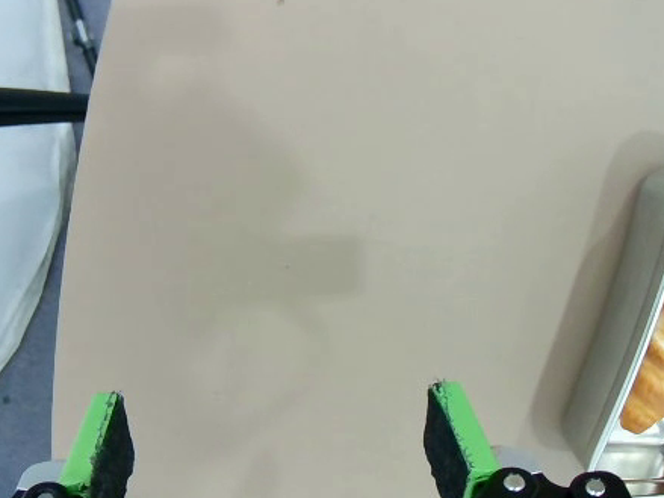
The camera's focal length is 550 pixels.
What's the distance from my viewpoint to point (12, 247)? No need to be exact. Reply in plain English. Point (12, 247) sits about 999 mm away.
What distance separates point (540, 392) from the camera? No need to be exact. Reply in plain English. 288 mm, roughly.
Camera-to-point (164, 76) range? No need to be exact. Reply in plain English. Point (164, 76) sits about 232 mm away.
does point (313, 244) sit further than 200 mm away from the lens yes
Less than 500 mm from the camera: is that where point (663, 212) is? yes
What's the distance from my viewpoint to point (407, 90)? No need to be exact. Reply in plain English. Maybe 242 mm.
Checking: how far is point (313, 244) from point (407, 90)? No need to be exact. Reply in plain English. I get 84 mm.
